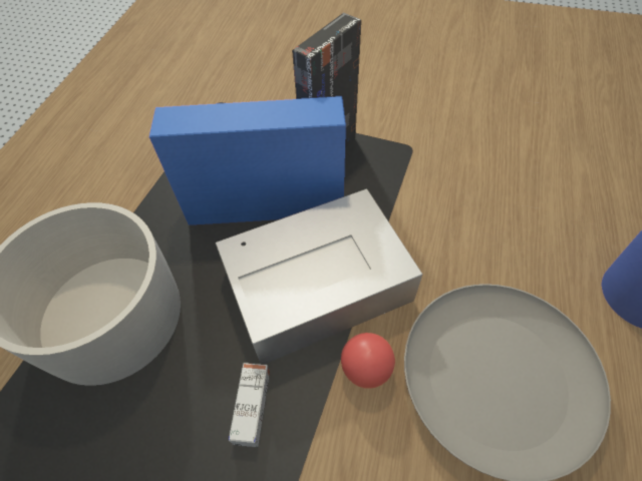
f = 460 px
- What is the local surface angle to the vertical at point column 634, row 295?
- roughly 2°
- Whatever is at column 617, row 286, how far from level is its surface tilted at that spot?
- roughly 88°
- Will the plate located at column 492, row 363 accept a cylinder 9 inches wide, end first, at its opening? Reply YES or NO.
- NO
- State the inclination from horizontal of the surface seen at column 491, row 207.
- roughly 0°
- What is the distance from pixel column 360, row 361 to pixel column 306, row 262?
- roughly 3 inches
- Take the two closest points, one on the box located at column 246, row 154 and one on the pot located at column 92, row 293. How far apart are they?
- roughly 2 inches
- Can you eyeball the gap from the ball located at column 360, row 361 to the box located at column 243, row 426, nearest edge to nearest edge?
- roughly 2 inches
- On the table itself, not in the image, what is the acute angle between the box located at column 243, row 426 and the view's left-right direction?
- roughly 85°
